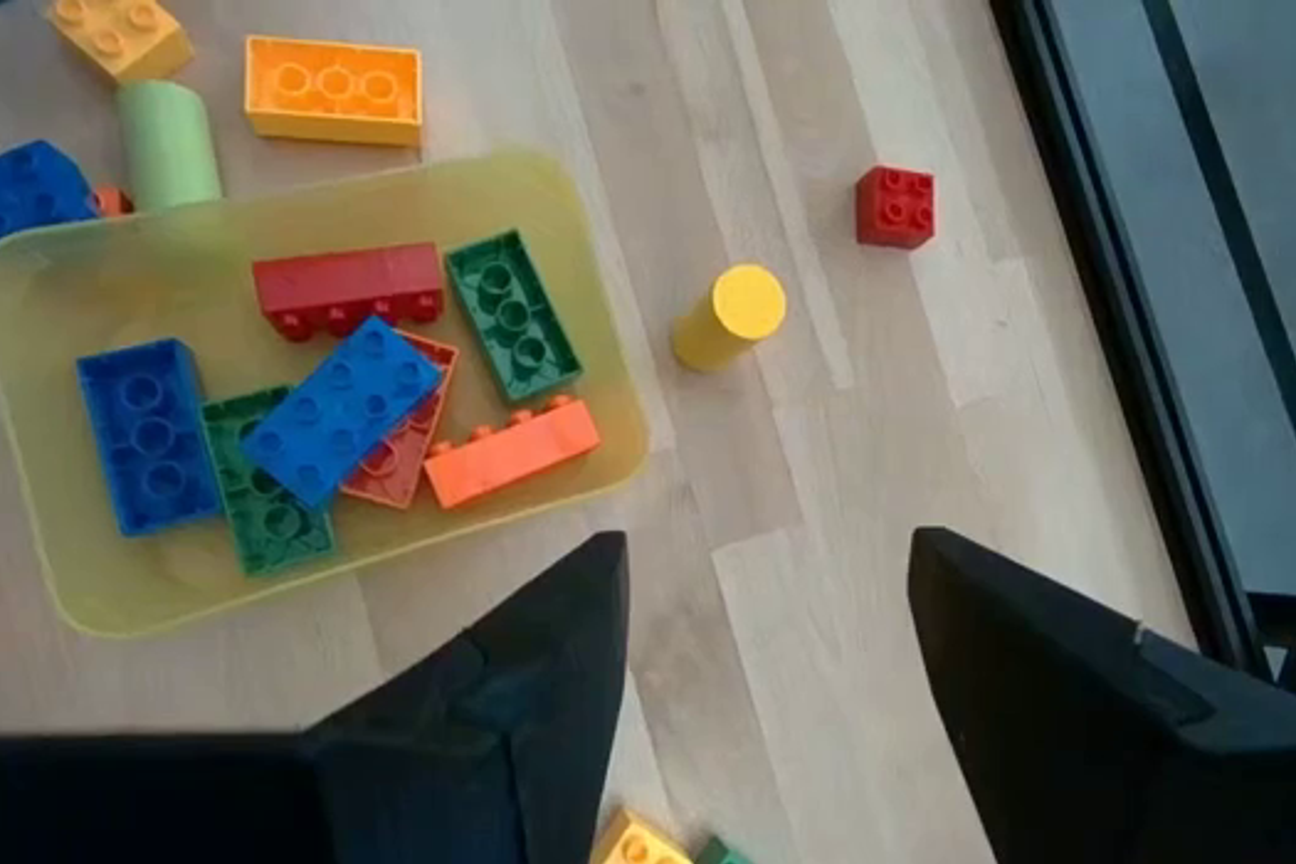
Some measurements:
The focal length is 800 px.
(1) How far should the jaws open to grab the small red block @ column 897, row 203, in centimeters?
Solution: 3.7 centimeters
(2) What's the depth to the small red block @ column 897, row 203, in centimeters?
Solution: 37.5 centimeters
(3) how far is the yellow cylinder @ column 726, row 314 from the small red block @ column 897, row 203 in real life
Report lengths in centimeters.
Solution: 12.8 centimeters
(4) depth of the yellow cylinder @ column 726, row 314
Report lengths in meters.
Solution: 0.302 meters
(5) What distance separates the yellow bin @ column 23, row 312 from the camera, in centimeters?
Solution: 26.4 centimeters
